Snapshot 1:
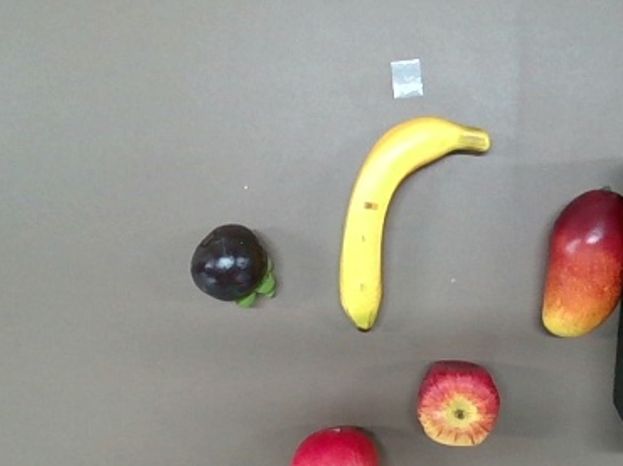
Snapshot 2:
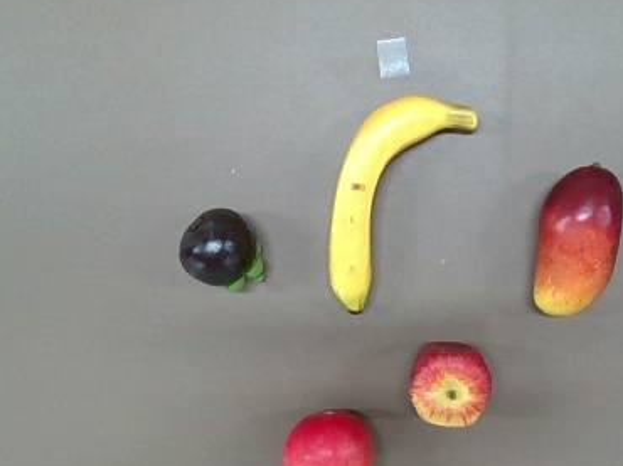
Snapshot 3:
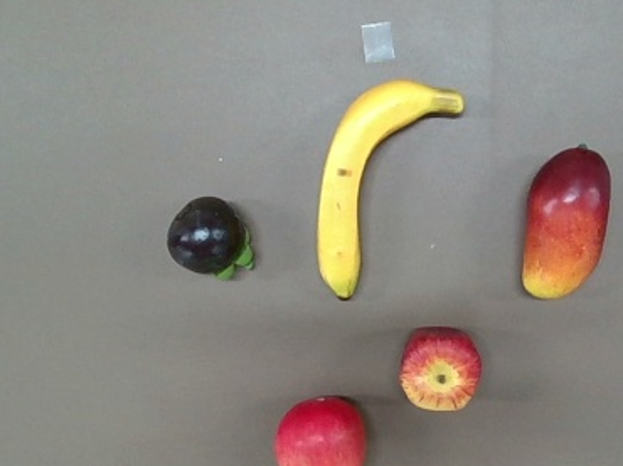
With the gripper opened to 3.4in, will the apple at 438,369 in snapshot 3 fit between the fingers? yes
